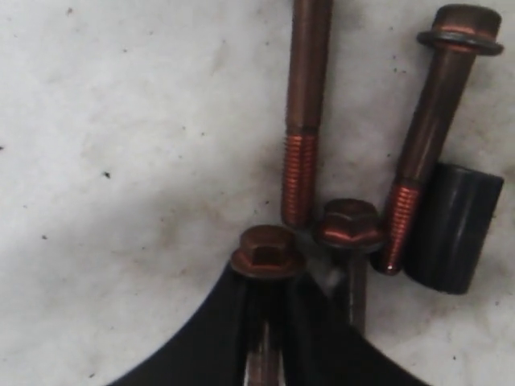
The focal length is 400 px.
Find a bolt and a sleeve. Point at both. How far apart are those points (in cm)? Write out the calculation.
Bolt: pixel (266, 251), depth ~ 10.3 cm
Sleeve: pixel (455, 229), depth ~ 10.4 cm
Difference in the image plane ~ 5.0 cm
Depth difference = 10.4 - 10.3 = 0.1 cm
Straight-line distance = sqrt(difference in the image plane**2 + depth difference**2) = sqrt(5.0**2 + 0.1**2) = 5.0 cm
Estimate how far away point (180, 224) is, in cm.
11.5
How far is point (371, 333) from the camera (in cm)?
12.6
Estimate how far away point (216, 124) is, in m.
0.109
